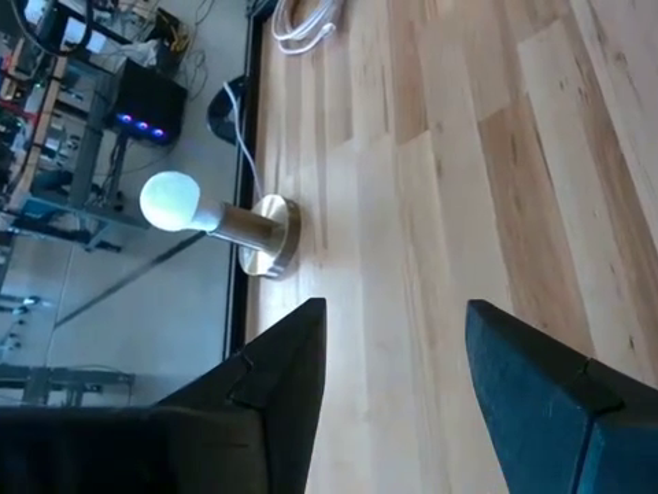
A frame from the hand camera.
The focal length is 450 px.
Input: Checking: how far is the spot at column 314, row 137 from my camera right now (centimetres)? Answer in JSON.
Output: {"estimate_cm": 52.5}
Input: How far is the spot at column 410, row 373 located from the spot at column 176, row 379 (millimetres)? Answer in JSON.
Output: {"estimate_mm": 2441}
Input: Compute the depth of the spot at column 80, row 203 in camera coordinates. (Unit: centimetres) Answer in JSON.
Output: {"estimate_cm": 331.4}
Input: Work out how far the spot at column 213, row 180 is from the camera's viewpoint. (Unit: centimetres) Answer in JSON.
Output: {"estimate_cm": 293.0}
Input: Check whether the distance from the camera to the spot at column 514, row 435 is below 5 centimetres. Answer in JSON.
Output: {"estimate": false}
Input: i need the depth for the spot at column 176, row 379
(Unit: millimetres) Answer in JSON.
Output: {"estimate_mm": 2509}
